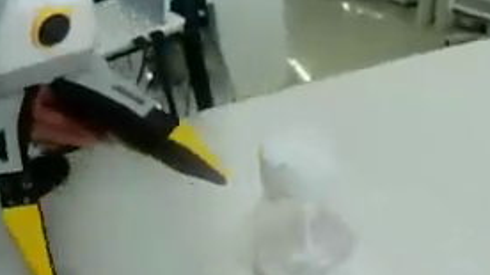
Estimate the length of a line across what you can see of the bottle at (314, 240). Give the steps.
Physical size ~ 5.3 cm
Opposite edges: (251, 240), (354, 240)
Size in the image = 354 - 251 = 103 px
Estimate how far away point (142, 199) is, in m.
0.409
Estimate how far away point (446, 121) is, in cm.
49.1
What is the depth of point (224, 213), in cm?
38.2
